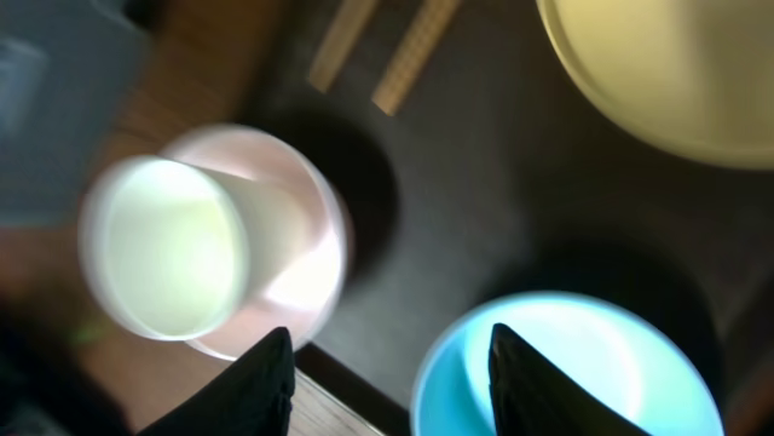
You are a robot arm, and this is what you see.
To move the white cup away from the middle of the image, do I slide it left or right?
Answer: Left
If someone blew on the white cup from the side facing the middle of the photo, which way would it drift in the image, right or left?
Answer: Left
